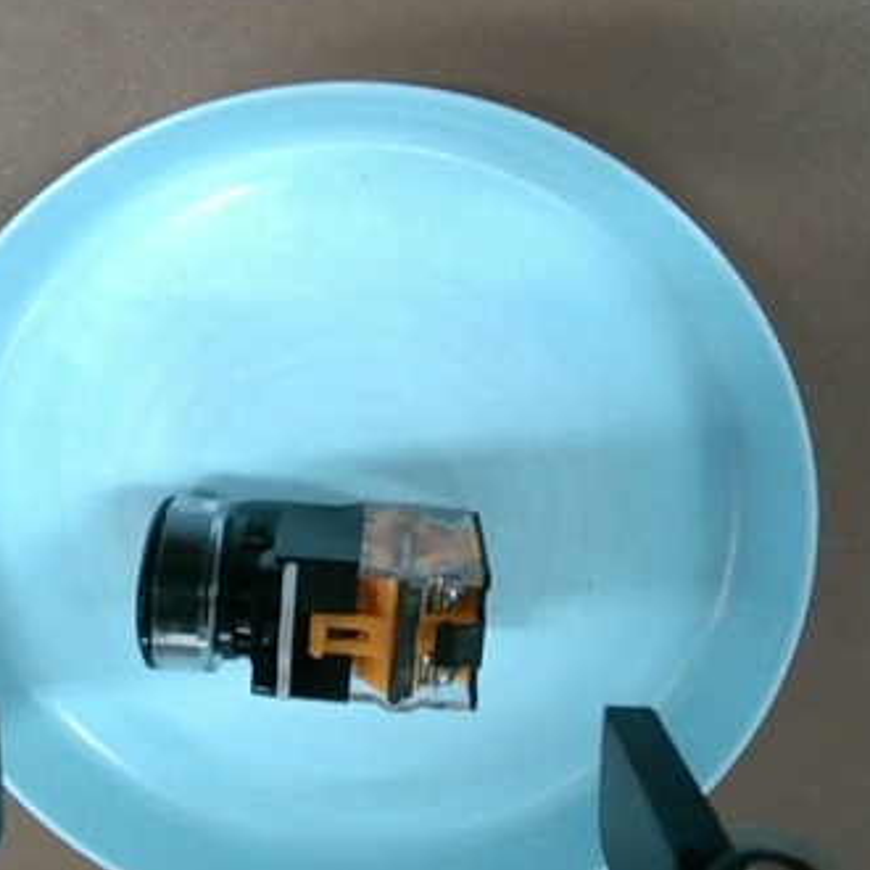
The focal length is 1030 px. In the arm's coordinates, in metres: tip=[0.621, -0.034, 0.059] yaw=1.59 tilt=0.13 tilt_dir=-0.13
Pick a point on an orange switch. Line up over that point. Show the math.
Orange switch: pixel (317, 607)
Where the gripper would land: (312, 670)
Offset right in the picture ≈ 0.001 m
Offset up in the picture ≈ 0.013 m
Picture right, in the arm's axes = (cos(yaw), sin(yaw)) = (cos(1.59), sin(1.59)) = (-0.019, 1.000)
Picture up, in the arm's axes = (-sin(yaw), cos(yaw)) = (-1.000, -0.019)
Move = offset right × picture right + offset up × picture up = 0.001 × (-0.019, 1.000) + 0.013 × (-1.000, -0.019) = (-0.013, 0.001) m
Target = tip + move = (0.621, -0.034) + (-0.013, 0.001) = (0.608, -0.033) m
Length of the move = √((-0.013)² + 0.001²) = 0.013 m
Lined up already (within 0.02 m)? 0.013 < 0.02, so yes
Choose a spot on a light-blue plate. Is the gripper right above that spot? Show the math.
Light-blue plate: pixel (357, 315)
Where the gripper would land: (312, 670)
Offset right in the picture ≈ 0.009 m
Offset up in the picture ≈ 0.063 m
Picture right, in the arm's axes = (cos(yaw), sin(yaw)) = (cos(1.59), sin(1.59)) = (-0.019, 1.000)
Picture up, in the arm's axes = (-sin(yaw), cos(yaw)) = (-1.000, -0.019)
Move = offset right × picture right + offset up × picture up = 0.009 × (-0.019, 1.000) + 0.063 × (-1.000, -0.019) = (-0.063, 0.008) m
Target = tip + move = (0.621, -0.034) + (-0.063, 0.008) = (0.558, -0.026) m
Length of the move = √((-0.063)² + 0.008²) = 0.064 m
Lined up (within 0.02 m)? 0.064 ≥ 0.02, so no
